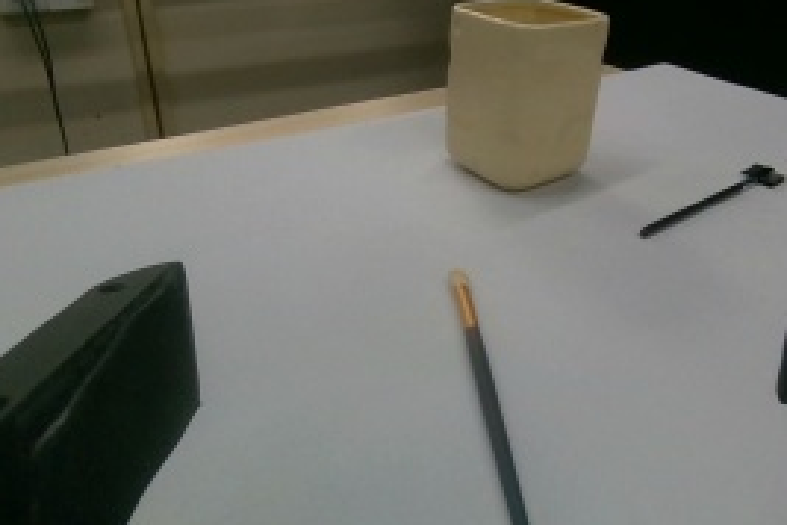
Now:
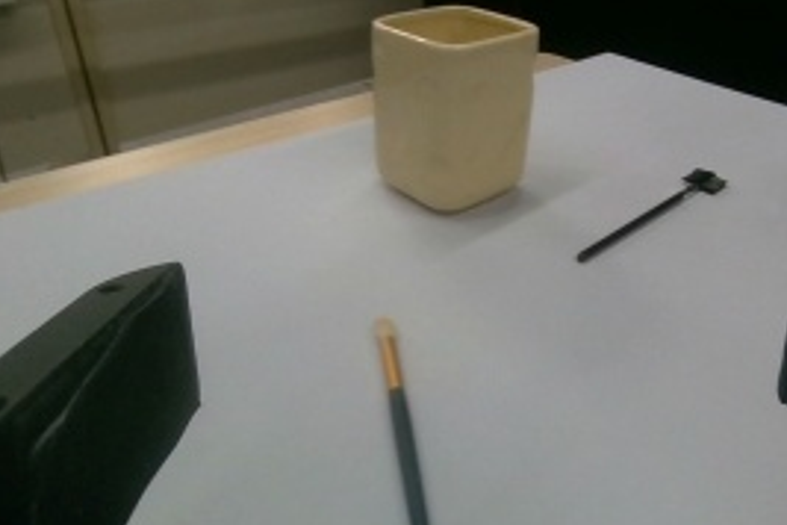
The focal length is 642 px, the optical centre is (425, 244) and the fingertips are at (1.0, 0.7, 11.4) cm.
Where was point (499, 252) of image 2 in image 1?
[564, 225]
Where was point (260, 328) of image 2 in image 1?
[337, 276]
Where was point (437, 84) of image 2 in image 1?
[513, 62]
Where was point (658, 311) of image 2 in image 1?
[720, 282]
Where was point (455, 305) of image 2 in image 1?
[523, 266]
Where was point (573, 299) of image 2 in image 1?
[637, 269]
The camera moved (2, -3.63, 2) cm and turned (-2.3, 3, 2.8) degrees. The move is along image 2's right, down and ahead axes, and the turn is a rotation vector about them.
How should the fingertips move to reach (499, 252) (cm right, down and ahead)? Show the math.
In image 1: (564, 225)
Lens distortion: small
Without the rotation = (564, 225) rotated by (2.3, -3, -2.8) degrees = (528, 194)
Shift in y = 194 - 252 = -58 px
Pixels from centre = 194 - 244 = -50 px
Depth = (focal length * move down - pixels from centre * move ahead) / shift = (642 * (-3.63) - (-50) * 2) / (-58) = (-2330.46 - (-100)) / (-58) = -2230.46 / (-58) = 38.5 cm
Right of the camera = (x - centre x) * depth / focal length = (499 - 425) * 38.5 / 642 = 4.4 cm
Down from the camera = (y - centre y) * depth / focal length = (252 - 244) * 38.5 / 642 = 0.5 cm
Offset = (right, down, depth) - fingertips = (4.4, 0.5, 38.5) - (1.0, 0.7, 11.4) = (3.4, -0.2, 27.1) cm
Is that point where the fingertips would close? no
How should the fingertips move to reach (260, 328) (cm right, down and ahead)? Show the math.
In image 1: (337, 276)
Lens distortion: small
Without the rotation = (337, 276) rotated by (2.3, -3, -2.8) degrees = (304, 255)
Shift in y = 255 - 328 = -73 px
Pixels from centre = 255 - 244 = 11 px
Depth = (focal length * move down - pixels from centre * move ahead) / shift = (642 * (-3.63) - 11 * 2) / (-73) = (-2330.46 - 22) / (-73) = -2352.46 / (-73) = 32.2 cm
Right of the camera = (x - centre x) * depth / focal length = (260 - 425) * 32.2 / 642 = -8.3 cm
Down from the camera = (y - centre y) * depth / focal length = (328 - 244) * 32.2 / 642 = 4.2 cm
Offset = (right, down, depth) - fingertips = (-8.3, 4.2, 32.2) - (1.0, 0.7, 11.4) = (-9.3, 3.5, 20.8) cm
Is that point where the fingertips would close? no
